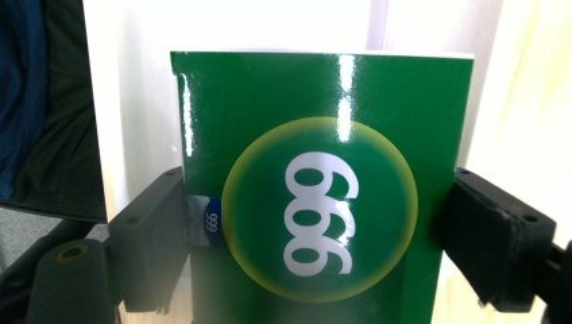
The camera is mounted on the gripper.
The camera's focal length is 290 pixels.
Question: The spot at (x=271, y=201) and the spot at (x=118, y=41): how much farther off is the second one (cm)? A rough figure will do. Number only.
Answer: 17

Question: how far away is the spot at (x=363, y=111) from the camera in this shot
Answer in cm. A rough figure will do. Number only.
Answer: 7

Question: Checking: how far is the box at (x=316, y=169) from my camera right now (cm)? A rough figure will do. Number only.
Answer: 8

